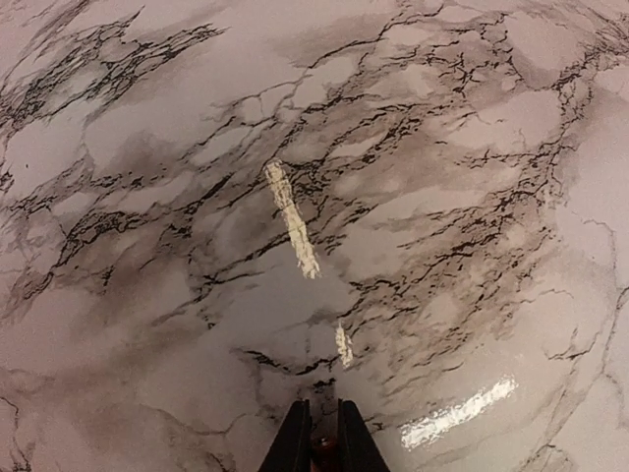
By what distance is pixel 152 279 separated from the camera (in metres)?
0.104

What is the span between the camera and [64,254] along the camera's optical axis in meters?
0.104

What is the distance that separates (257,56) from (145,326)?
11.3cm

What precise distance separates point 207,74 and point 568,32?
20.9cm

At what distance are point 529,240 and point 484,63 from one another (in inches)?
3.28

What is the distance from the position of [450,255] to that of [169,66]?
0.137 metres

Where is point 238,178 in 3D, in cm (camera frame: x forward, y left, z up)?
(11.1, 2.8, 2.2)

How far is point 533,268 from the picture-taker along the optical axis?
0.357 ft

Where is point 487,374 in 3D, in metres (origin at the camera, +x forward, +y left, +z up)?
(0.101, -0.059, -0.046)

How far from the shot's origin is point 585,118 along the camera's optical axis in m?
0.124

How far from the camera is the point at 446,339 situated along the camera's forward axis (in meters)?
0.103

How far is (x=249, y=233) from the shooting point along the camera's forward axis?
108mm

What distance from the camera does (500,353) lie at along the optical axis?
0.103 metres

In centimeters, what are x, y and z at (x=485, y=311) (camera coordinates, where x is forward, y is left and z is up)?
(10.5, -5.8, -2.4)

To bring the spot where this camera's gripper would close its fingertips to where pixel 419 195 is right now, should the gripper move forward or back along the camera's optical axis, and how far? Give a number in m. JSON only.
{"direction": "forward", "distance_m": 0.019}

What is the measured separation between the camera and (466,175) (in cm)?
11.4

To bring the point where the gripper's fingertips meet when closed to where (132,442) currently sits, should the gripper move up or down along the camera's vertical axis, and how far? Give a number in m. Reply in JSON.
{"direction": "down", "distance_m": 0.019}

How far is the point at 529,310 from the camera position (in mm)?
106

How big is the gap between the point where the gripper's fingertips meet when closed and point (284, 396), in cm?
1.4

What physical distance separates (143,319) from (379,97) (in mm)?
118

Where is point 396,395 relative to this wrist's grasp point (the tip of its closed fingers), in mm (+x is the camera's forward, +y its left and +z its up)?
(6, -24, 3)

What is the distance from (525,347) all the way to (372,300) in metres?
0.063
